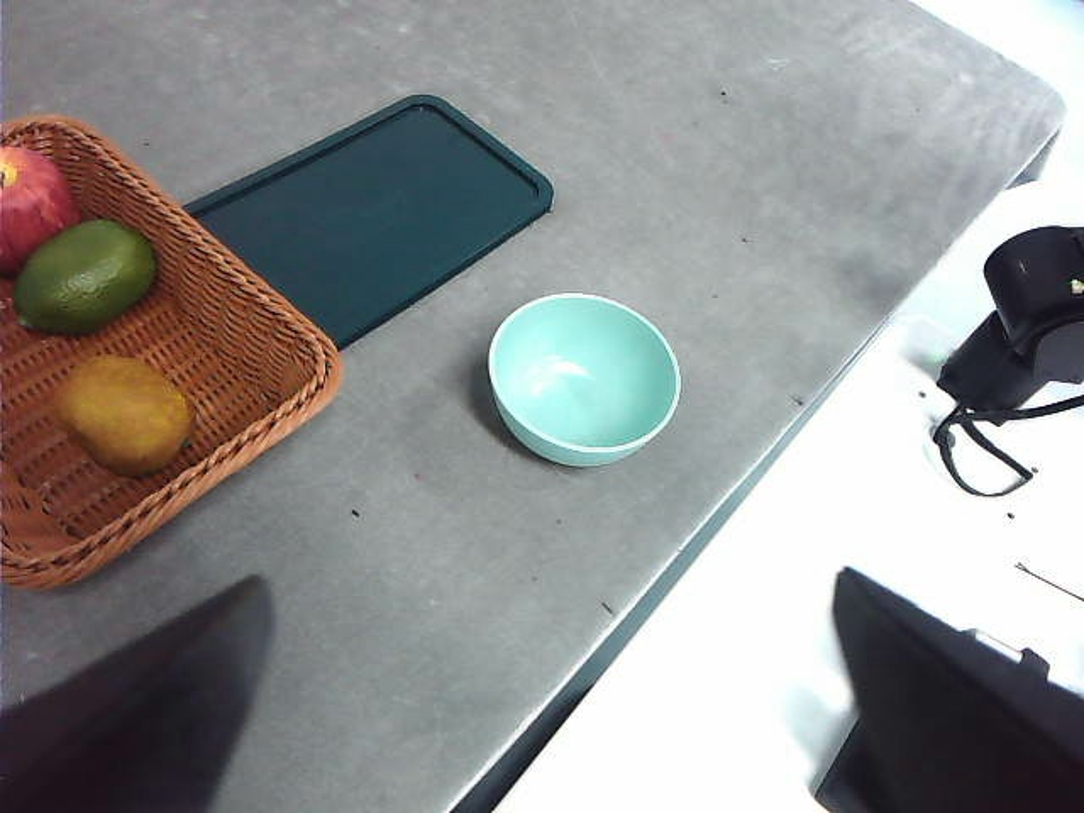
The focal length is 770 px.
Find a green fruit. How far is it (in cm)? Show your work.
Pixel: (92, 271)
Edges: (55, 236), (109, 321)
Apparent size = √((109 − 55)² + (321 − 236)²) = 101 px
Physical size ≈ 5.6 cm
Distance from the camera = focal length × physical size ÷ apparent size = 770 × 5.6 ÷ 101 = 42.7 cm
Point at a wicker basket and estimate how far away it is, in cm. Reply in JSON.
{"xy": [258, 371], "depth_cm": 46.6}
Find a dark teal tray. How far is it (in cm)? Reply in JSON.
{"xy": [381, 210], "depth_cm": 58.2}
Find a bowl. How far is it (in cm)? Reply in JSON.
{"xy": [585, 380], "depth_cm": 52.6}
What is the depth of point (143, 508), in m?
0.371
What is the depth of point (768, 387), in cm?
55.8
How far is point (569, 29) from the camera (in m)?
0.764
